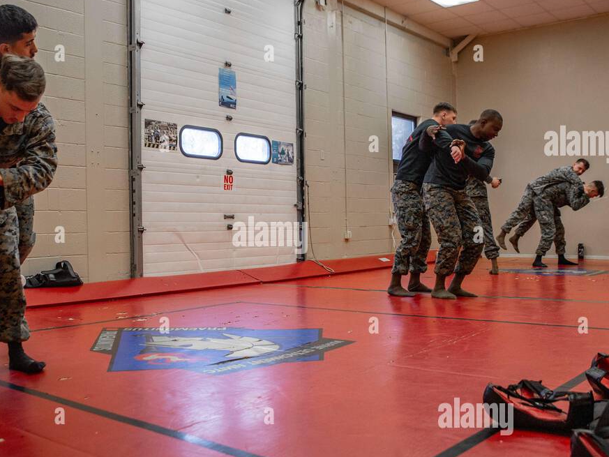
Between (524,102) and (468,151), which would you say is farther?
(524,102)

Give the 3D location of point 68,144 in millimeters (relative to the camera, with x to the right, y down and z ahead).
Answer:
(-2503, -891, 6550)

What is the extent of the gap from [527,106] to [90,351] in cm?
1177

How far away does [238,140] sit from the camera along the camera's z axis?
28.4 ft

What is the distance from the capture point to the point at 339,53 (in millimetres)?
10780

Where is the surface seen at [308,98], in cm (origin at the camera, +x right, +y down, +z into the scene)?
(6, -205, 1002)

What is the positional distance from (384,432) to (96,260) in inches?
211

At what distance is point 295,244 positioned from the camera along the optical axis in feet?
31.3

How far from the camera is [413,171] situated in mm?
5994

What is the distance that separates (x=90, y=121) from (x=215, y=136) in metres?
1.92

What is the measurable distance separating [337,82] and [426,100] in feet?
10.6

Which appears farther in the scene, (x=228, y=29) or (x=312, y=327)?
(x=228, y=29)

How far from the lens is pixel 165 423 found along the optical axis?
84.8 inches

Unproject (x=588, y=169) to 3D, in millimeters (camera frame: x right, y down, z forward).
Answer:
(5419, -1103, 12385)

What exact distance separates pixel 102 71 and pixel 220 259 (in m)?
2.78

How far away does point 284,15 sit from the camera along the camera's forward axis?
9.63 m

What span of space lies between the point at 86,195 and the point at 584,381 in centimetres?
545

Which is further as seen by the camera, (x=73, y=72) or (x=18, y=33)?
(x=73, y=72)

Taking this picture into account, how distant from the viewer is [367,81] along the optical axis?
11.5 metres

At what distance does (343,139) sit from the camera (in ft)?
35.3

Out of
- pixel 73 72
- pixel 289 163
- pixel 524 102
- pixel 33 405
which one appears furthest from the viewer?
pixel 524 102

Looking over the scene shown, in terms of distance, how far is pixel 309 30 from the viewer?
10.1m

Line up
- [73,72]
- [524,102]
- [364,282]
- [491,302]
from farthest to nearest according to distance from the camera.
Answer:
[524,102]
[364,282]
[73,72]
[491,302]
